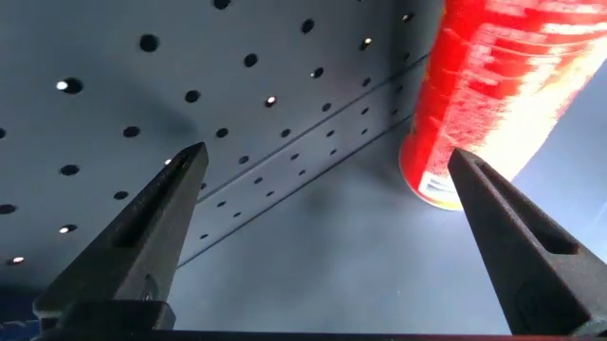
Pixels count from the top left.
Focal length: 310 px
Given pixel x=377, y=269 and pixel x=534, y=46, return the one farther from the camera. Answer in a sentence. As for pixel x=377, y=269 and pixel x=534, y=46, the farther away is pixel x=377, y=269.
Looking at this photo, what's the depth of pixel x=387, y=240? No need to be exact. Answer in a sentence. Measured from the camera, pixel x=387, y=240 is 0.19 m away.
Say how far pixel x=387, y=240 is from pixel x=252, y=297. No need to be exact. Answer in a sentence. Pixel x=387, y=240 and pixel x=252, y=297 are 0.09 m apart.
